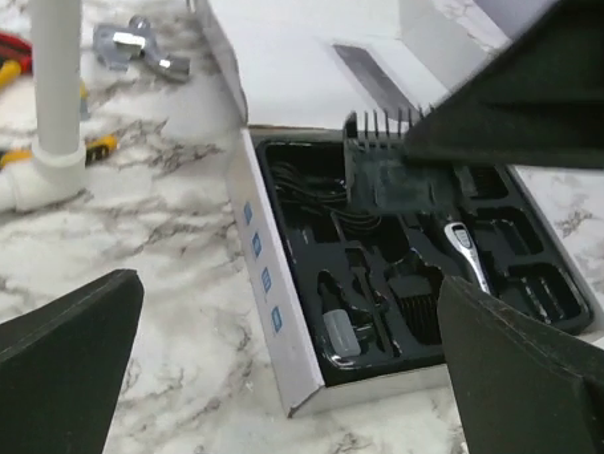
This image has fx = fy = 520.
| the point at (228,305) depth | 378 mm. |
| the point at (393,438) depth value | 361 mm. |
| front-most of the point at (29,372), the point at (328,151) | The point at (29,372). |
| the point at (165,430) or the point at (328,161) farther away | The point at (328,161). |
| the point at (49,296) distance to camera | 339 mm. |
